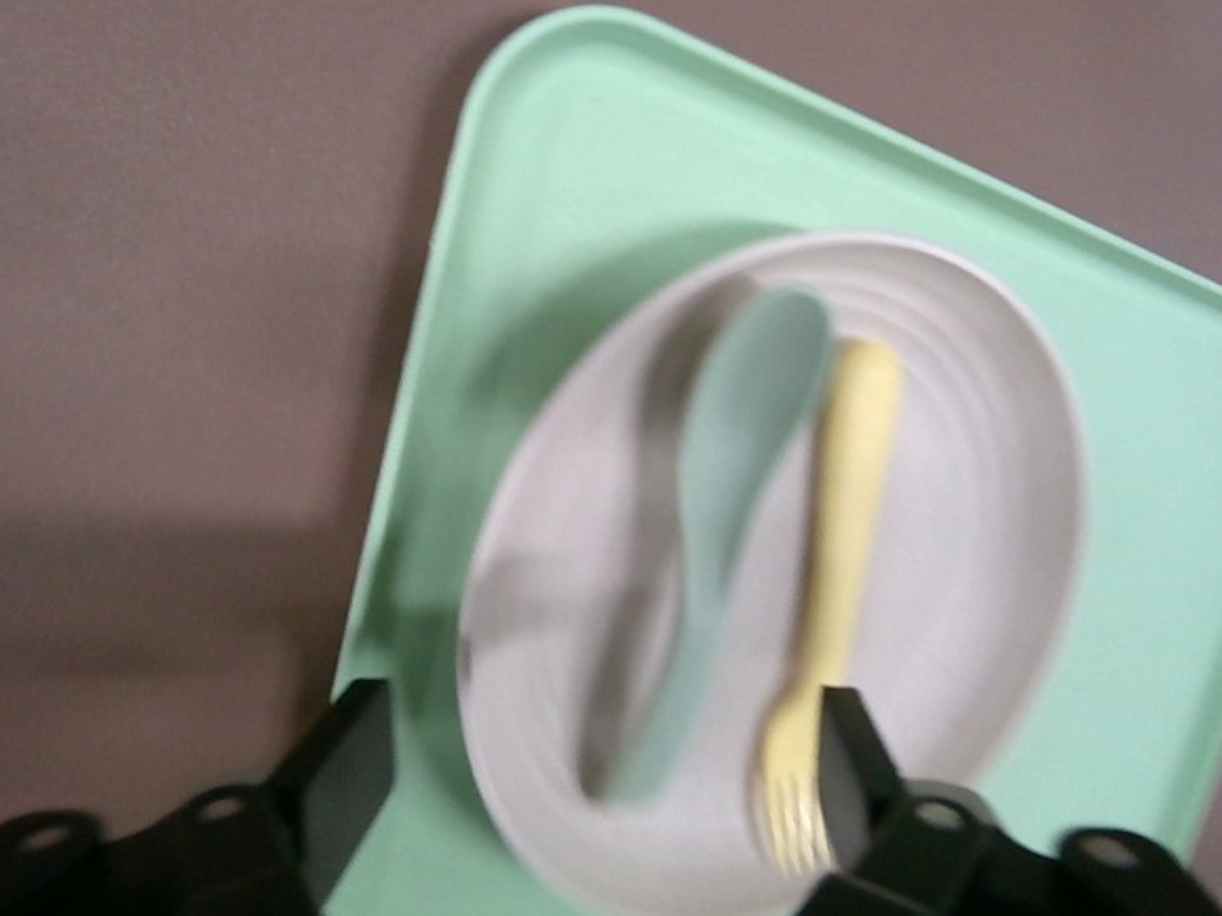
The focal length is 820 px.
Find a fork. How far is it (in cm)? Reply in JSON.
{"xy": [864, 395], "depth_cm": 22.2}
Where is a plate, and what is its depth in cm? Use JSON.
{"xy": [573, 581], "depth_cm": 19.8}
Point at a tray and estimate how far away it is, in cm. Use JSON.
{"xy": [623, 153], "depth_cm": 18.9}
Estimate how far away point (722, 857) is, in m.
0.238
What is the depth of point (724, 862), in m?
0.239
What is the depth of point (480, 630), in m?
0.183
